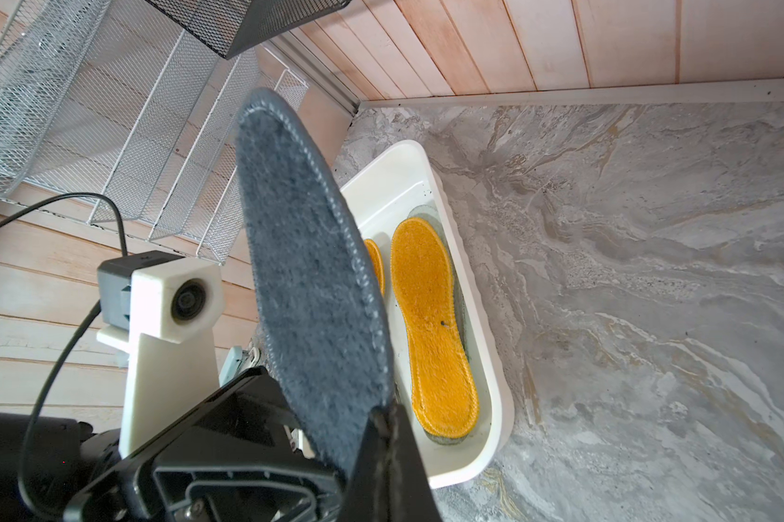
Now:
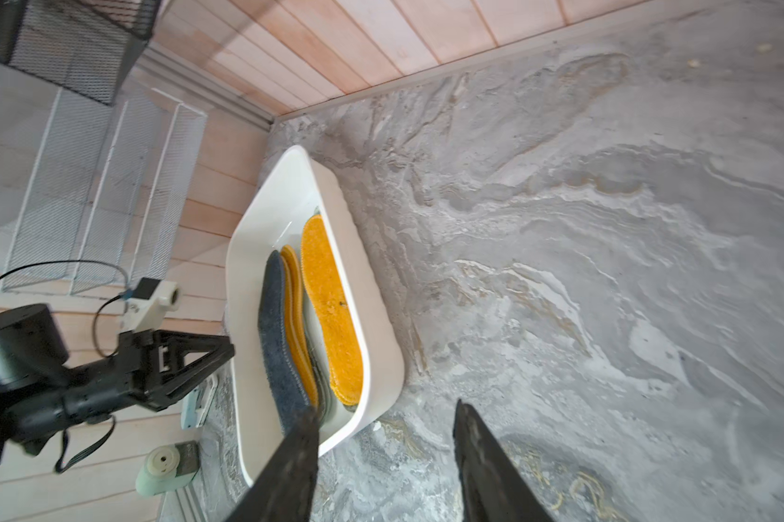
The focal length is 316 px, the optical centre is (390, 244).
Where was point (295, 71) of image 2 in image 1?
[410, 60]
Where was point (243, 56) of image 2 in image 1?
[360, 32]
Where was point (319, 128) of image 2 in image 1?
[421, 124]
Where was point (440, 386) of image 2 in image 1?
[557, 448]
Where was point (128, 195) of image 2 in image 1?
[212, 151]
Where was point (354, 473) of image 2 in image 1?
hidden
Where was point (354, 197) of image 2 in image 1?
[460, 208]
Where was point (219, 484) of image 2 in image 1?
hidden
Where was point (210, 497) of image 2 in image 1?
hidden
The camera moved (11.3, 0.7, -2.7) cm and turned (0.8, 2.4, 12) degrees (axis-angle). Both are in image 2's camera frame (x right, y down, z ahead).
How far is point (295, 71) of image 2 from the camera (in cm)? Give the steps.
Same point in image 1: (410, 60)
Lens distortion: small, but non-square pixels can throw off triangulation
Depth: about 52.2 cm
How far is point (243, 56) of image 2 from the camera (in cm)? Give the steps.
Same point in image 1: (360, 32)
Lens distortion: small, but non-square pixels can throw off triangulation
Depth: about 52.2 cm
